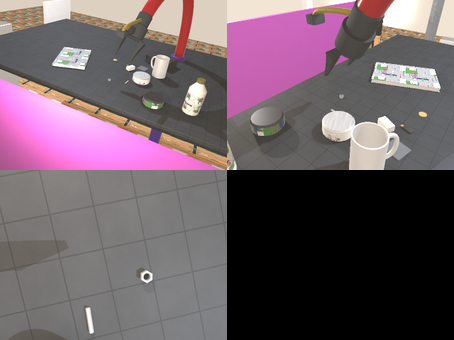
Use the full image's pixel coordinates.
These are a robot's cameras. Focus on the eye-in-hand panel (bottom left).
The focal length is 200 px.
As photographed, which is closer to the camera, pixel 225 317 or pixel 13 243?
pixel 13 243

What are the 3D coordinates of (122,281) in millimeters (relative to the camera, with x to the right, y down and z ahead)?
(11, 32, 243)

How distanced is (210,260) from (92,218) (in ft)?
0.507

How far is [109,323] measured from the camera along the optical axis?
244 millimetres

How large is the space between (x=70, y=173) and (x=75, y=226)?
0.060 m

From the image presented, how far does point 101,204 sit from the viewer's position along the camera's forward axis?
23.6 cm

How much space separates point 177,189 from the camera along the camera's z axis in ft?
0.799

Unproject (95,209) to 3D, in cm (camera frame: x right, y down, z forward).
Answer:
(-2.1, -5.3, 23.6)

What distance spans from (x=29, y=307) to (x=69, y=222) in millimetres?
108

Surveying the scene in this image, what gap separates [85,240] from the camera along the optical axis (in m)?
0.236

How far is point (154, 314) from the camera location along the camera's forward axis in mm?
249

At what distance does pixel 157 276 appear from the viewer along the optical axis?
9.72 inches

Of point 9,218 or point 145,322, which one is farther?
point 145,322

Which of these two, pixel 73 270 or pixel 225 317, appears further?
pixel 225 317

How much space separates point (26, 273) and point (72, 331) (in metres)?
0.086

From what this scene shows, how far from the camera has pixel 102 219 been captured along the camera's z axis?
0.778 feet

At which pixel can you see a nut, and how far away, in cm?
(149, 278), 24.2 cm

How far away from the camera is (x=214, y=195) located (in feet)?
0.815
